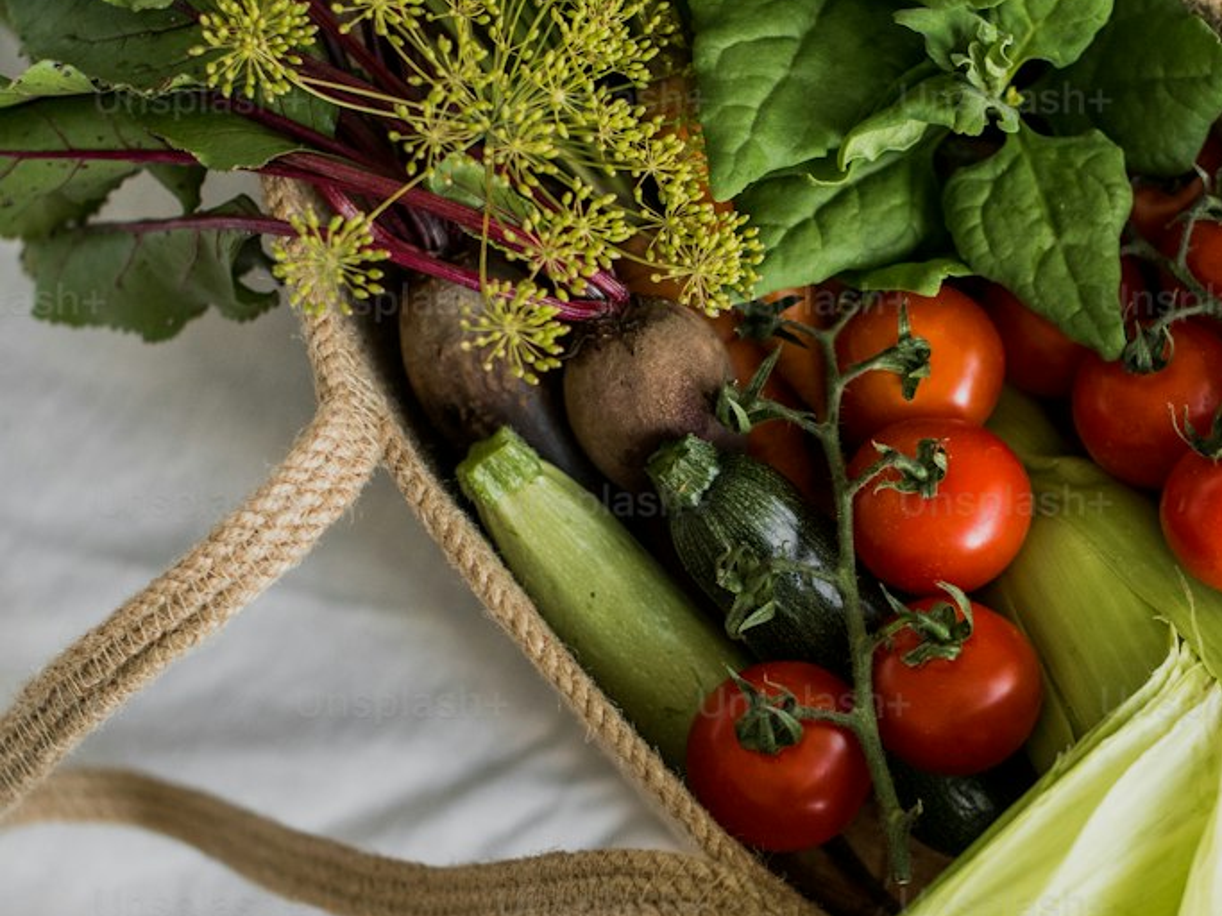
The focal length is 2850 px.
est. distance the spot at pixel (1171, 381) to the green zucchini located at (598, 589)	157 mm.
Euclidean distance the cucumber located at (754, 551) to the spot at pixel (253, 734)	259 mm.
more distant of the spot at pixel (86, 904) / the cucumber located at (754, 551)	The spot at pixel (86, 904).
the spot at pixel (797, 65)-the spot at pixel (253, 734) closer to camera	The spot at pixel (797, 65).
the spot at pixel (86, 904) to the spot at pixel (797, 65) dist	382 mm.
the green zucchini located at (598, 589) distance to camera	736 mm.
depth to the spot at pixel (1171, 381)	731 mm.
